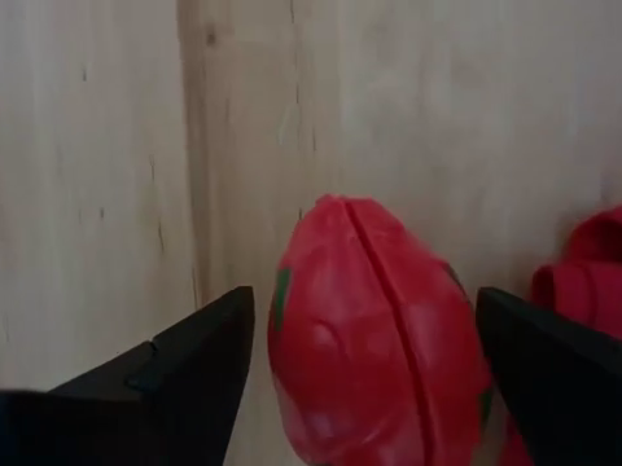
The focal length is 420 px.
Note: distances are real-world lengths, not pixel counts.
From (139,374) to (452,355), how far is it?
58 millimetres

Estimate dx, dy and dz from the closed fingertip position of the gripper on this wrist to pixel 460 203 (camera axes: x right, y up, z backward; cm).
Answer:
(2.9, 2.9, -1.0)

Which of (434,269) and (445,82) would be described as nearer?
(434,269)

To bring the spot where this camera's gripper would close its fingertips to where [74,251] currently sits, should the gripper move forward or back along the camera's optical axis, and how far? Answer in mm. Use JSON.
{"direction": "forward", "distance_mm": 19}

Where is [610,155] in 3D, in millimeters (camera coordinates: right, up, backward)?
(86, 22, -116)

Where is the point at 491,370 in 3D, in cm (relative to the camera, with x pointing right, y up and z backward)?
(4.2, -3.2, -9.6)

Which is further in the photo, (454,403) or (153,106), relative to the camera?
(153,106)

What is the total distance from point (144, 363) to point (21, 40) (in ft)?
0.383

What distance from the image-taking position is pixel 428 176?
0.393ft

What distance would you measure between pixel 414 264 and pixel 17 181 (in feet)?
0.393

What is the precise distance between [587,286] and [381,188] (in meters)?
0.058

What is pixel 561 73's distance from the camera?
4.58 inches

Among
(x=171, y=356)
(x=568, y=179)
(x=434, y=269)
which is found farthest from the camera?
(x=568, y=179)

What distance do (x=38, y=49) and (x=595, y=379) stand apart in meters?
0.162

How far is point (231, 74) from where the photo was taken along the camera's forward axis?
0.406 ft

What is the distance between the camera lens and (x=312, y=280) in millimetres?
87

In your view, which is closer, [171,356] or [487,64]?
[171,356]

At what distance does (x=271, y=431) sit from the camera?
0.125 meters

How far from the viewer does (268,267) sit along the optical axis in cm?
12.4

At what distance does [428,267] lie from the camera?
0.089m

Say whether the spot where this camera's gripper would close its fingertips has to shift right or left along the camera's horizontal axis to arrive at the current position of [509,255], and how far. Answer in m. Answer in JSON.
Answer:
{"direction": "right", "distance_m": 0.043}

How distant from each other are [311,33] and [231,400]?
0.101 metres

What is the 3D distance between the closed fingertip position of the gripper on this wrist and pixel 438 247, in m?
0.030

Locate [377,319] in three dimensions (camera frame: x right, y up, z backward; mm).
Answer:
(13, -17, -83)

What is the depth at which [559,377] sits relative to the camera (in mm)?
73

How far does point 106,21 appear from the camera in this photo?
0.126m

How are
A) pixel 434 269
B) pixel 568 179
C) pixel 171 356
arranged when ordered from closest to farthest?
pixel 171 356 → pixel 434 269 → pixel 568 179
